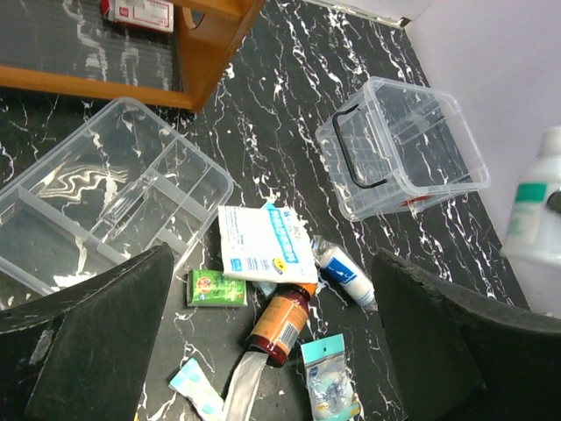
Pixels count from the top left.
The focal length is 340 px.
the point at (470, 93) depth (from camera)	771 mm
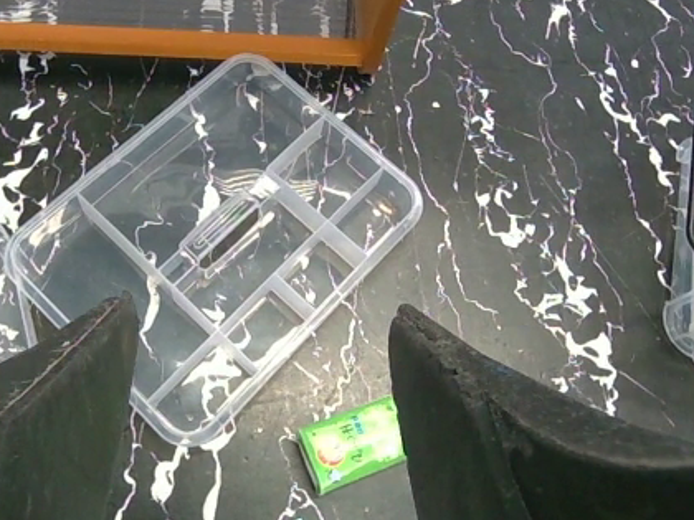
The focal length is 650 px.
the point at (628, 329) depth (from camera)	412 mm
